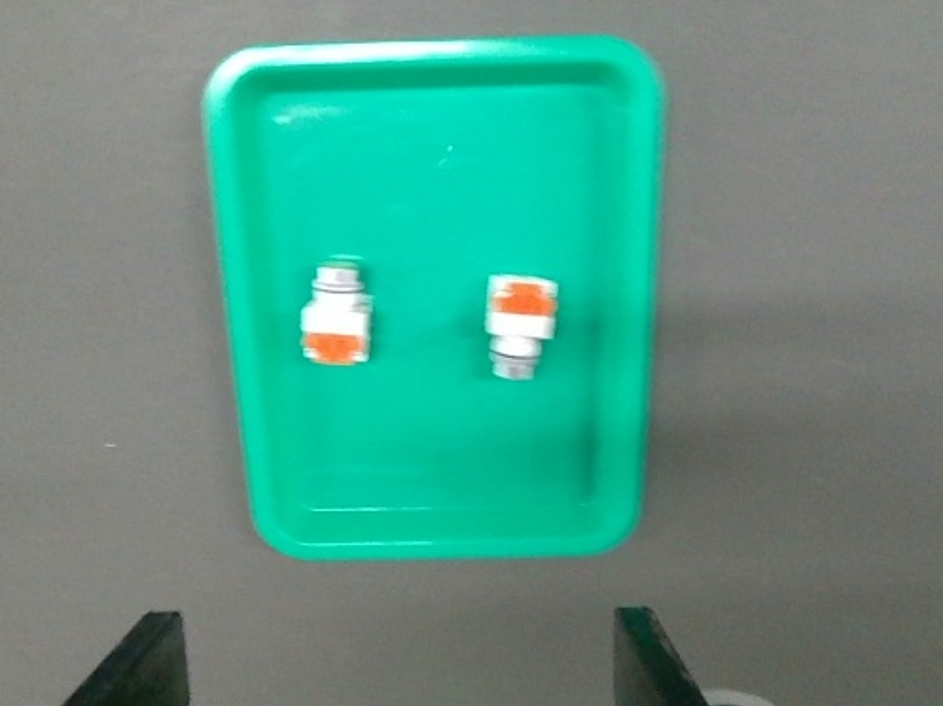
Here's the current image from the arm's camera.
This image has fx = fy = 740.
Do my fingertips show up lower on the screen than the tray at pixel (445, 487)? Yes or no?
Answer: yes
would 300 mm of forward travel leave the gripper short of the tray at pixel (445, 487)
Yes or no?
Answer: yes
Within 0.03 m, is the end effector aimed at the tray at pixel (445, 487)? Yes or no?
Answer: no
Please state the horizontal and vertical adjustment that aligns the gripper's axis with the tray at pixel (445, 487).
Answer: right 7 mm, then down 45 mm
